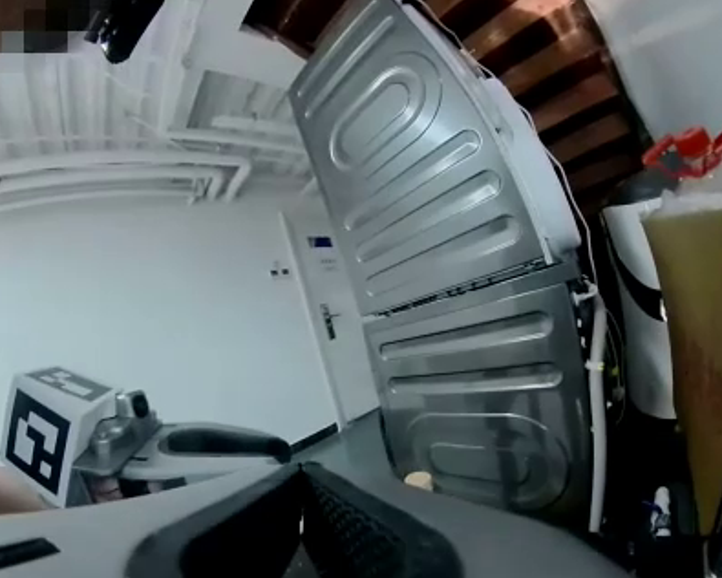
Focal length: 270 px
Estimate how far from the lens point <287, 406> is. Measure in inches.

76.6

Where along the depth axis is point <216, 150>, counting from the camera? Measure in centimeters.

170.2

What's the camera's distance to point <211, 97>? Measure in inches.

59.8

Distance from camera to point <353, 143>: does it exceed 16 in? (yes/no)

yes

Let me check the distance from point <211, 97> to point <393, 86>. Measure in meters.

1.625

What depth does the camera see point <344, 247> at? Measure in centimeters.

77.7

